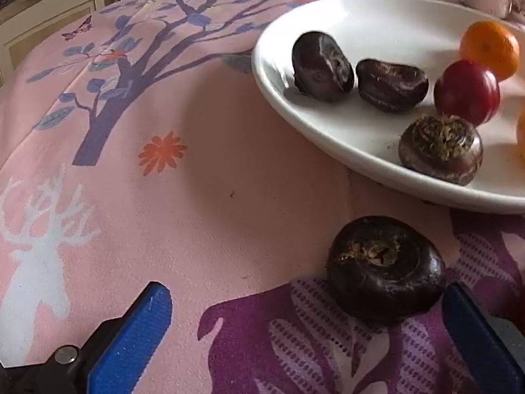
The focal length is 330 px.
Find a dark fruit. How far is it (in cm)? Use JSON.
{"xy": [386, 272], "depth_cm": 11.3}
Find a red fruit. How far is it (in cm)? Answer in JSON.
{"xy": [467, 88], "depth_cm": 15.9}
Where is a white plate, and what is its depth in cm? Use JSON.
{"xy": [419, 32], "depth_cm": 26.7}
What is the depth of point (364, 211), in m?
0.154
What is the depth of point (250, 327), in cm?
12.0
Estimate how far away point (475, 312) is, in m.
0.088
